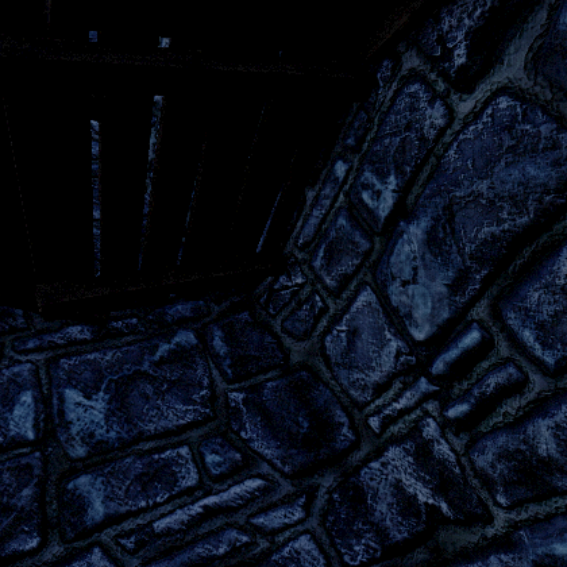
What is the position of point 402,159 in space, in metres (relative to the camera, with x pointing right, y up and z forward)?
(0.58, 0.60, 2.32)

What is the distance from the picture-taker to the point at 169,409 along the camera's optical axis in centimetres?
288

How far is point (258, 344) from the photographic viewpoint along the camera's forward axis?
3426 mm

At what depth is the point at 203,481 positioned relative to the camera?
8.62 ft

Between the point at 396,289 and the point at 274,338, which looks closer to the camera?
the point at 396,289

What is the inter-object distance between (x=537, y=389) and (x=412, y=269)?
2.64ft

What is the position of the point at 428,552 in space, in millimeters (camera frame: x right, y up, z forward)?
(855, -1600, 2469)

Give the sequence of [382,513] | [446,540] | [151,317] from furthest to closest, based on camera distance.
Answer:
[151,317] > [382,513] > [446,540]

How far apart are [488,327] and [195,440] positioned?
6.24 feet

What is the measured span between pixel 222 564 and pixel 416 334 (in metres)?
1.74

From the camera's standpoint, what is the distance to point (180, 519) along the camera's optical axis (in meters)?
2.43

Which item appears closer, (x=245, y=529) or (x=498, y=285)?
(x=498, y=285)

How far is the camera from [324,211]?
288 cm

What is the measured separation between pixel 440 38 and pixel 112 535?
9.79 feet

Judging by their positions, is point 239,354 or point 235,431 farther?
point 239,354

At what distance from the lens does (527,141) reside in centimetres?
183

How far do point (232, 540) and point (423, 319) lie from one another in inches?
67.7

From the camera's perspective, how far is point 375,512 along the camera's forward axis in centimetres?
271

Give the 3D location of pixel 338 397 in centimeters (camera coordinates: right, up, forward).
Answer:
(37, -81, 300)

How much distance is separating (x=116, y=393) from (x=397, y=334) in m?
1.88

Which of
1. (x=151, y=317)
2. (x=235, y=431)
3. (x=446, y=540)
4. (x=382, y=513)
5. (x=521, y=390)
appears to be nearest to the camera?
(x=521, y=390)

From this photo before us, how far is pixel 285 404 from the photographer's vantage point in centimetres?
315

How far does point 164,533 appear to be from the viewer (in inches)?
92.3
